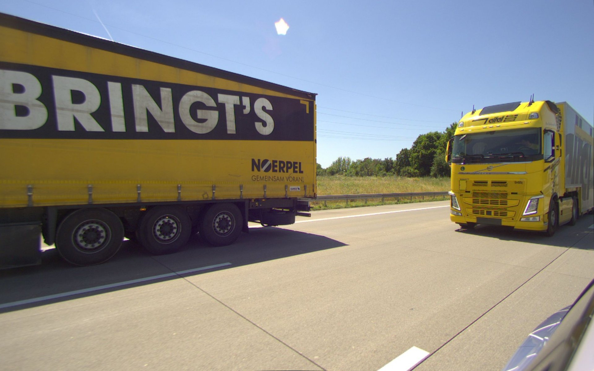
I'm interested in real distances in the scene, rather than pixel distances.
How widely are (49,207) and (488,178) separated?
10717 mm

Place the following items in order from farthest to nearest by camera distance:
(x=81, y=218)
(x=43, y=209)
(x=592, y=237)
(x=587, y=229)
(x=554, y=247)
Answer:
(x=587, y=229) → (x=592, y=237) → (x=554, y=247) → (x=81, y=218) → (x=43, y=209)

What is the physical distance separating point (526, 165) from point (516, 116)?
55.3 inches

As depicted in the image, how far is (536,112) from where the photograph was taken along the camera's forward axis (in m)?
8.46

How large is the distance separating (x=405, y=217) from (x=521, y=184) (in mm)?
4970

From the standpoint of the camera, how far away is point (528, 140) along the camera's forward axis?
903cm

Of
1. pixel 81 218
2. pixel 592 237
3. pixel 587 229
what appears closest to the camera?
pixel 81 218

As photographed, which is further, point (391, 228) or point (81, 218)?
point (391, 228)

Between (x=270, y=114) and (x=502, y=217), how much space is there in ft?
23.5

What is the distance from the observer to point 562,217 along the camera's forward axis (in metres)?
9.24

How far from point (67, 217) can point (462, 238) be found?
901cm

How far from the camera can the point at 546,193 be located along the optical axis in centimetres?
805

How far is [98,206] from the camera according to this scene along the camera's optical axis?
5.72 metres

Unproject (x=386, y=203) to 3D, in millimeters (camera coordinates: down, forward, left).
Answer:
(1409, 21083, -6448)

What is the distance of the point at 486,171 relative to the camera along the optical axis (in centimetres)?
909

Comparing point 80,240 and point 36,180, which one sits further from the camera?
point 80,240

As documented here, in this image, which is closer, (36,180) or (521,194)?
(36,180)

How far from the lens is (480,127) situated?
927 cm

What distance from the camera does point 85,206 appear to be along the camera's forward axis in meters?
5.73

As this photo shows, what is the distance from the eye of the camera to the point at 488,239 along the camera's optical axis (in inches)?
309

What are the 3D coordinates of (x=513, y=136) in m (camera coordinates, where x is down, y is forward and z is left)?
(-1.47, 10.30, -7.39)

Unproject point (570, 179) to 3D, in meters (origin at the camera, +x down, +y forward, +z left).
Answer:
(-0.09, 9.88, -8.93)

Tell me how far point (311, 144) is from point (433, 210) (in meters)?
9.95
